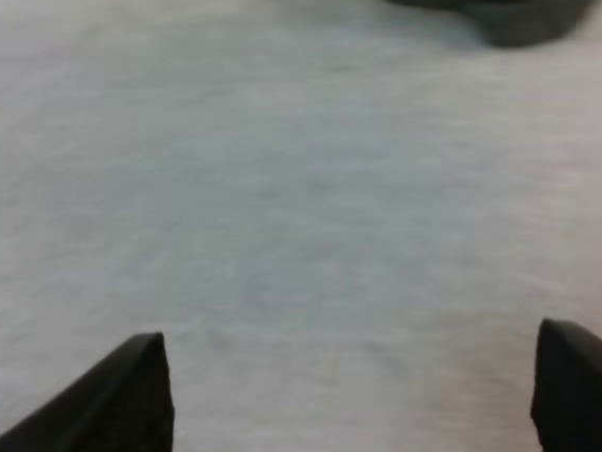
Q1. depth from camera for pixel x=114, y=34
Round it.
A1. 0.45 meters

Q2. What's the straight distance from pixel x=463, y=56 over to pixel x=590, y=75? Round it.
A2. 0.07 meters

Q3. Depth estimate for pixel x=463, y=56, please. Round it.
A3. 0.39 meters

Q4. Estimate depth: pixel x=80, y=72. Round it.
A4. 0.45 meters

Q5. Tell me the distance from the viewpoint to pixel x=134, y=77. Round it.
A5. 0.44 meters

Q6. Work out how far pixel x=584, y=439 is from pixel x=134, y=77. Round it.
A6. 0.40 meters

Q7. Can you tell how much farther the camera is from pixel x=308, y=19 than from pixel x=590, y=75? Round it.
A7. 0.06 meters

